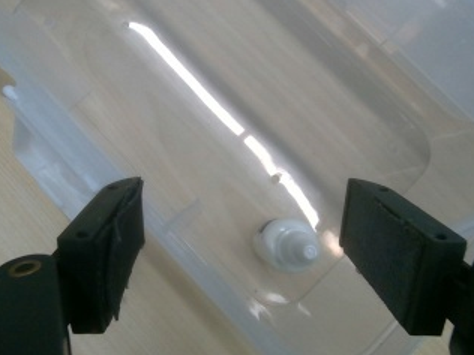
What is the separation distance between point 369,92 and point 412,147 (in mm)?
52

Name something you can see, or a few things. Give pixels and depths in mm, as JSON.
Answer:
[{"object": "box", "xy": [285, 109], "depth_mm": 247}, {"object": "small white knob", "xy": [285, 245], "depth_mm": 231}]

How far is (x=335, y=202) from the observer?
0.241m

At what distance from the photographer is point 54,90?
0.233 meters

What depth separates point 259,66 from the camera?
250mm

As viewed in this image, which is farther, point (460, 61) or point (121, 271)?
point (460, 61)

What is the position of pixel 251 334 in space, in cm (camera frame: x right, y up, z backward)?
(0.9, -10.8, -22.3)

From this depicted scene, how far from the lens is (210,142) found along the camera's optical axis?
0.239m

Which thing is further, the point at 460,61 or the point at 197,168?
the point at 460,61

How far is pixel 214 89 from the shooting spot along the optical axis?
0.801 ft

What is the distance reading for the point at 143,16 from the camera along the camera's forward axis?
24.7cm

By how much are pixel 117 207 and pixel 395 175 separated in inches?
8.74

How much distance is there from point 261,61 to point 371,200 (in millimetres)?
186

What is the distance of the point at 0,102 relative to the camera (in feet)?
0.750

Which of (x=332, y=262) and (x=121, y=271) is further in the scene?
(x=332, y=262)

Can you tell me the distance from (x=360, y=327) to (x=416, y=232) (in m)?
0.188

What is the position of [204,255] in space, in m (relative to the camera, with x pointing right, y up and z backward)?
(-0.023, -0.055, -0.228)

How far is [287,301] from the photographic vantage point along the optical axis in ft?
0.750
